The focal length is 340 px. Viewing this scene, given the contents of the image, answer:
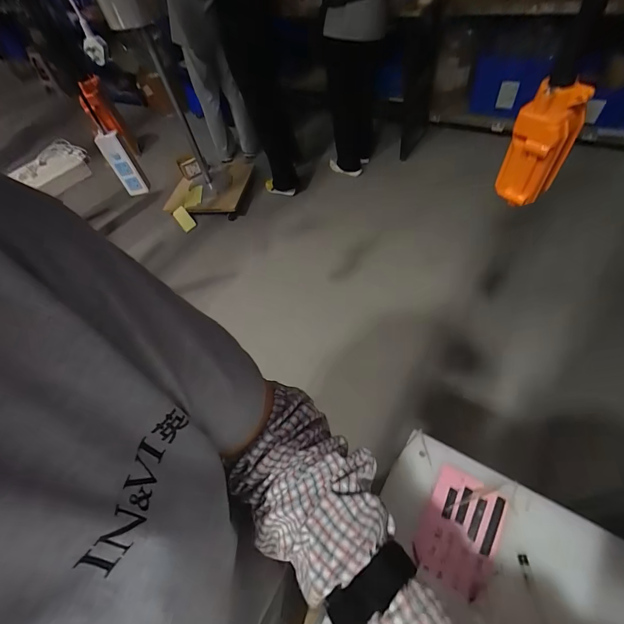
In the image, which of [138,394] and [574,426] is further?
[574,426]

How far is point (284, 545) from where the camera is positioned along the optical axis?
250 millimetres

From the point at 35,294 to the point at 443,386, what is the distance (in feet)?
4.684

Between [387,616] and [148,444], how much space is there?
0.171 m

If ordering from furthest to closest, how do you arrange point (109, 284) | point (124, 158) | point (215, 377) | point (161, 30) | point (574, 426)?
point (161, 30), point (574, 426), point (124, 158), point (215, 377), point (109, 284)

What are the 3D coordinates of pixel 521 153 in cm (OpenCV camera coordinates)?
(22.3, -16.8, 35.7)

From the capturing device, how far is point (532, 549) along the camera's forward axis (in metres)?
0.312

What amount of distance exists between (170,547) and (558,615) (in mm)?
336

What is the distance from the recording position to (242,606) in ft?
0.749

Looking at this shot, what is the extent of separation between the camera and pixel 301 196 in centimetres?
235.2

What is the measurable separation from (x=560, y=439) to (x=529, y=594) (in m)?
1.273

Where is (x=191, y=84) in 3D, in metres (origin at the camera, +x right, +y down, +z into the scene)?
(-0.770, -1.456, 2.149)

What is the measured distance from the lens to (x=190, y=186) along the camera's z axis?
78.63 inches

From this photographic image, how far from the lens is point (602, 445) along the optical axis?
1.235 m

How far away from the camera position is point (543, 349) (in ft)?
4.299

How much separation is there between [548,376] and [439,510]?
4.120 ft

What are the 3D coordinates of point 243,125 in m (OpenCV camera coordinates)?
(-0.432, -1.188, 2.134)

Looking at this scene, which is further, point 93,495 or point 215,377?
point 215,377

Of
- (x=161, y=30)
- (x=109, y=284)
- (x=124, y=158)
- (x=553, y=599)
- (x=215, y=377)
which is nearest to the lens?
(x=109, y=284)

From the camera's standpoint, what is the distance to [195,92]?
2.171 meters

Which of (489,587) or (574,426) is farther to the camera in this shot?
(574,426)

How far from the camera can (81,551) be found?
141mm

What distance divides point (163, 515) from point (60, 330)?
0.103 m
